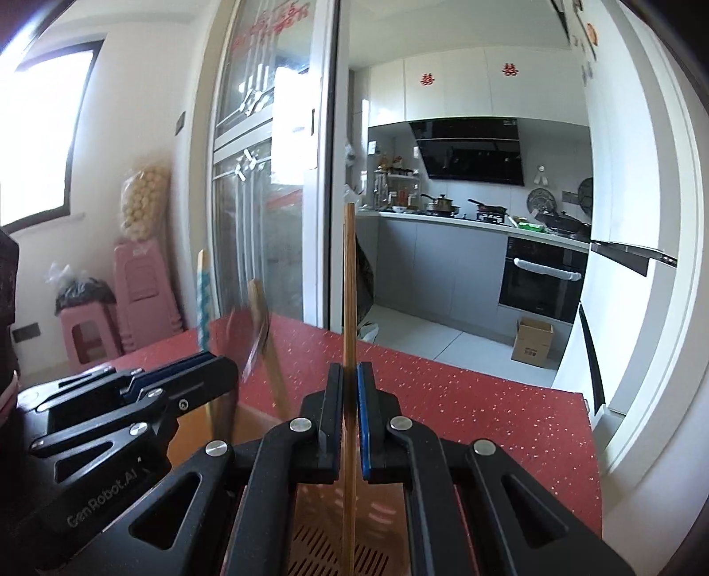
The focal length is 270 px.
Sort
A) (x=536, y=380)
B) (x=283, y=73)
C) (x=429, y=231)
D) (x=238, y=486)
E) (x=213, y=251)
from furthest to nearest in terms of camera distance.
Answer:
1. (x=429, y=231)
2. (x=536, y=380)
3. (x=213, y=251)
4. (x=283, y=73)
5. (x=238, y=486)

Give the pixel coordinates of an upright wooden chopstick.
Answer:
(349, 288)

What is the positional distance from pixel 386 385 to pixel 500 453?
331 millimetres

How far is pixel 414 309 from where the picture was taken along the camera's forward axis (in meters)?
2.057

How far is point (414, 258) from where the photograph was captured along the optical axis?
1957 mm

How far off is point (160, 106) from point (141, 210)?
1.990 ft

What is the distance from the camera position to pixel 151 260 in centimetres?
113.3

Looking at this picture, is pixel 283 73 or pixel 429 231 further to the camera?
pixel 429 231

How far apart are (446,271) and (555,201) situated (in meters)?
1.077

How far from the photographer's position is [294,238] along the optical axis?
0.706 meters

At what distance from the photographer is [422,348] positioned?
1.618m

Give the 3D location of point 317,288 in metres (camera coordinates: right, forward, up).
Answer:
(-0.065, 0.586, 0.030)

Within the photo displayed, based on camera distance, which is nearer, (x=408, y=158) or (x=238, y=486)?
(x=238, y=486)

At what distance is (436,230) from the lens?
5.858 feet

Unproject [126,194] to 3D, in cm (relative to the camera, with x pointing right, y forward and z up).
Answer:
(-112.0, 96.7, 55.0)

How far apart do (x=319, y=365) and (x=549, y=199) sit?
6.968 ft

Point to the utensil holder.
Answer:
(310, 550)

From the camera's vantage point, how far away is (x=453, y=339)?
1.712 metres

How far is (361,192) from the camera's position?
2.285 m
